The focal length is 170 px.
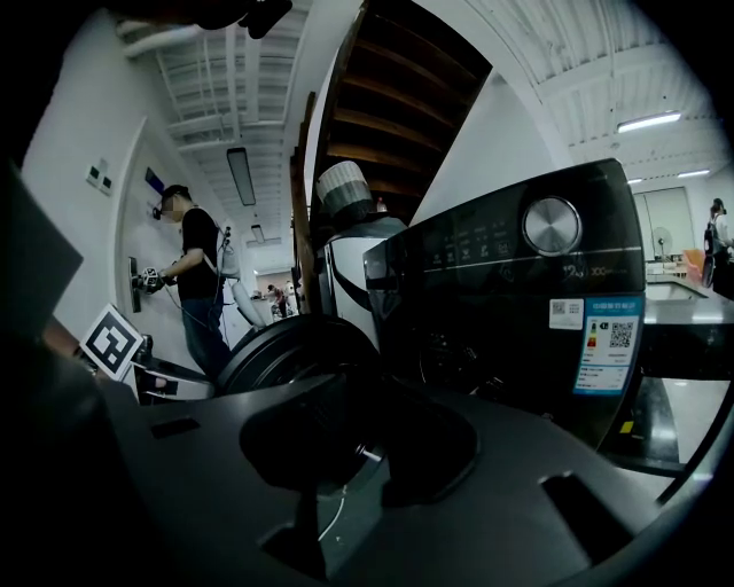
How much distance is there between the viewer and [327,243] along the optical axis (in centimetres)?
104.3

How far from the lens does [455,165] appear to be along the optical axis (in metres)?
1.392

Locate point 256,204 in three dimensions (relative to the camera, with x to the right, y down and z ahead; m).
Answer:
(-2.049, -1.607, 2.691)

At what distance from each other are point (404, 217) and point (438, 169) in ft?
2.222

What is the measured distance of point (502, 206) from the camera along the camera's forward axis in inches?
6.80

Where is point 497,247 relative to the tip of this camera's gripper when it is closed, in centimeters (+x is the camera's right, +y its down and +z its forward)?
(17.5, -11.1, 8.4)

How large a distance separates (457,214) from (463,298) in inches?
5.09

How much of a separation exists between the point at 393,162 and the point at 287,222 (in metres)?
3.253

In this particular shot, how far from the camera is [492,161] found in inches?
43.34

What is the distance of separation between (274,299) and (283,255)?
1.515m

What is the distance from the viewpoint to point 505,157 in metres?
1.005

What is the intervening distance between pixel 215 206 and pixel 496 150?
12.500 ft

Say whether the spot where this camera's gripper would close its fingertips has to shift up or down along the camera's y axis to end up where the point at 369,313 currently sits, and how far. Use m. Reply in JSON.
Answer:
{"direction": "down", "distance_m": 0.054}

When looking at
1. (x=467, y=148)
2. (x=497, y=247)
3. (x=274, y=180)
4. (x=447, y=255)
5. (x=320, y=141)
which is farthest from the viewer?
(x=274, y=180)

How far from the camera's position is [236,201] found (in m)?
2.380

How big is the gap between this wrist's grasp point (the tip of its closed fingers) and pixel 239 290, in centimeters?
134.1

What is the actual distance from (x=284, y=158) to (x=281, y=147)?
0.221m

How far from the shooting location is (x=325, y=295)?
1182 millimetres

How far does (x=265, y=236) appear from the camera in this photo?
4135 mm

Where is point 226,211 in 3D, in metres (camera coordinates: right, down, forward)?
(-2.618, -1.491, 2.536)

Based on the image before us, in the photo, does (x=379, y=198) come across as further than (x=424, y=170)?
No

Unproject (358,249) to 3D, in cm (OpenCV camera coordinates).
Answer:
(-4.5, -21.3, 85.7)

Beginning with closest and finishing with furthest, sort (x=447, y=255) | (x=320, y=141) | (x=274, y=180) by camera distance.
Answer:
(x=447, y=255) → (x=320, y=141) → (x=274, y=180)

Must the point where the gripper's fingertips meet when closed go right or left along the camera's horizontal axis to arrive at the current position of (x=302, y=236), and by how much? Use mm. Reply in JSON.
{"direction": "left", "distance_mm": 684}

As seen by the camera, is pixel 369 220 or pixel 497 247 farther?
pixel 369 220

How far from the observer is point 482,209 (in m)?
0.198
